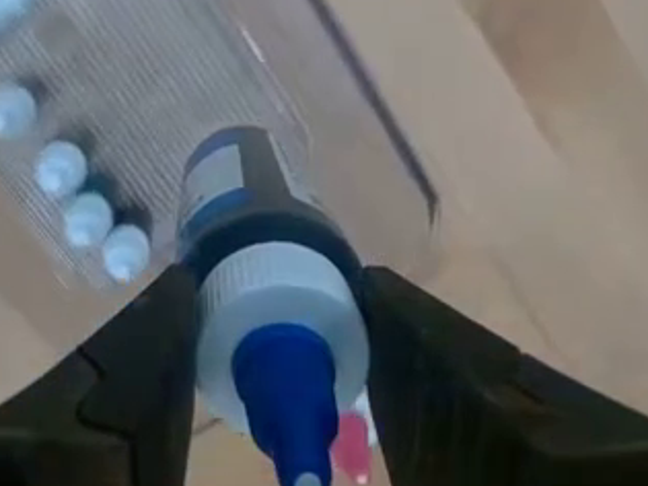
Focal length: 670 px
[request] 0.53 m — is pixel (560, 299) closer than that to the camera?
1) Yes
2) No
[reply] 1)
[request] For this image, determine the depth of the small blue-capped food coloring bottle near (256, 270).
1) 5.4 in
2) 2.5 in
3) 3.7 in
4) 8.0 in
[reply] 3)
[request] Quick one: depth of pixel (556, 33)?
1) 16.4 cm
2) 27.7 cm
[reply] 2)
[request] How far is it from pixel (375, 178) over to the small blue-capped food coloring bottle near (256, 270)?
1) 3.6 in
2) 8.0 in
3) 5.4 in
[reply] 2)
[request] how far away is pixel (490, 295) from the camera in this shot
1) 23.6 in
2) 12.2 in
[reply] 2)
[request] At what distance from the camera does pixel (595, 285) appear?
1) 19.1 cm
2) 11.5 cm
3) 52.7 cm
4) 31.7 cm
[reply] 4)
